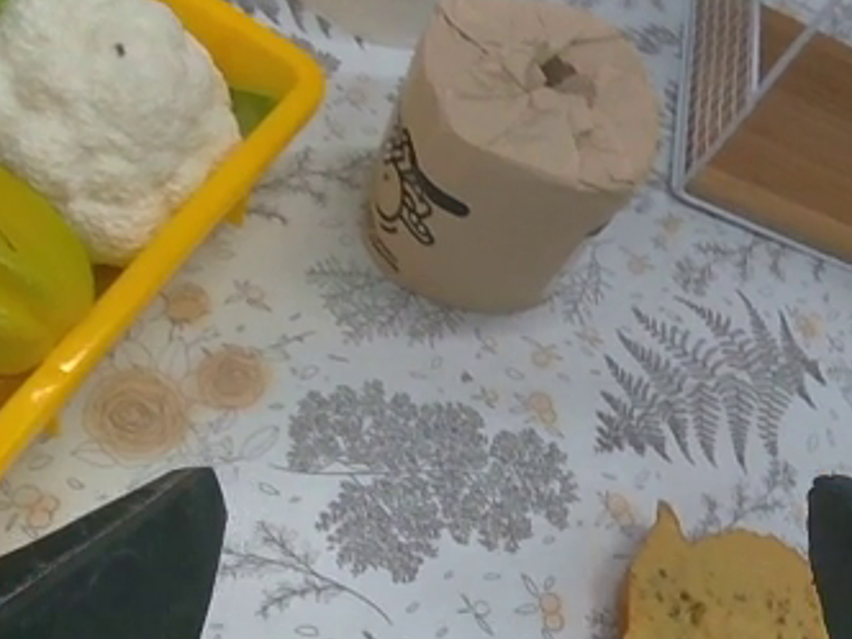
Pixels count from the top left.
Q1. Coming at the tan roll from the same side as the cauliflower: is that the left or right in the camera image?
A1. Left.

Q2. To line the cauliflower up vertically with the tan roll in the picture, must the cauliflower slide to the left?
A2. No.

